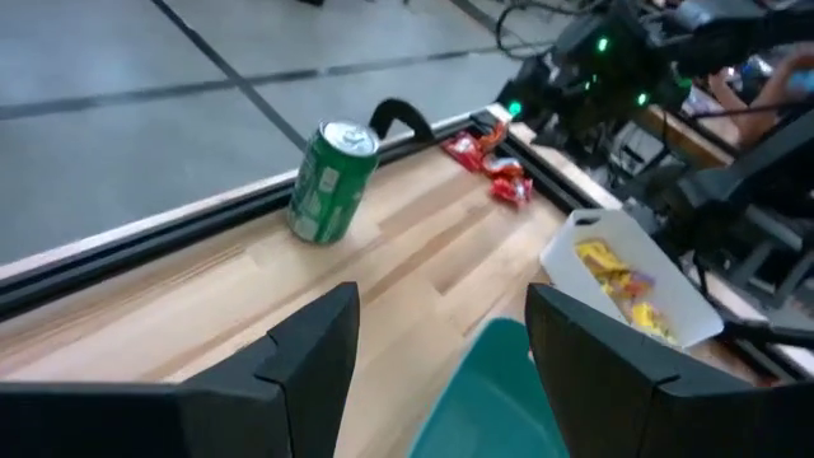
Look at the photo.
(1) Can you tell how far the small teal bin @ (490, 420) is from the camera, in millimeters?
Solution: Around 371 mm.
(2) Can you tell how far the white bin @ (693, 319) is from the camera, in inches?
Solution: Roughly 19.8 in.
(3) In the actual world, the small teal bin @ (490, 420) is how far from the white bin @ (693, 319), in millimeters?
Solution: Roughly 313 mm.
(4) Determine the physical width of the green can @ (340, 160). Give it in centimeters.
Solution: Approximately 6.1 cm.
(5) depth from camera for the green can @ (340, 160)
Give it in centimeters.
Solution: 35.2 cm or so.
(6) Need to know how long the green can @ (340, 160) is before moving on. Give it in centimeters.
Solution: Roughly 12.3 cm at its longest.
